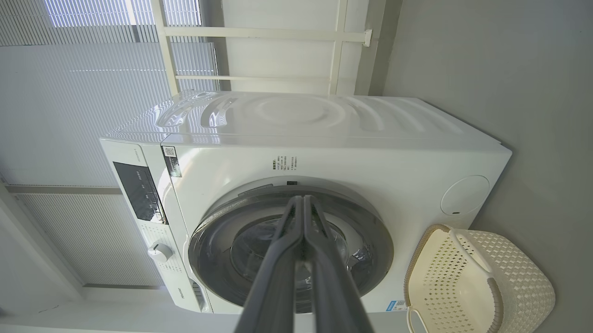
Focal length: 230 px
camera-to-point at (144, 303) distance = 202 centimeters
foreground pick, the point at (154, 47) vs the point at (137, 199) = the point at (137, 199)
additional distance the point at (109, 279) beyond the point at (435, 163) = 166 centimeters
camera depth of the point at (198, 305) = 66 centimeters
sensor-to-point at (364, 61) distance = 107 centimeters
the point at (435, 163) to the point at (109, 279) dist = 285 centimeters
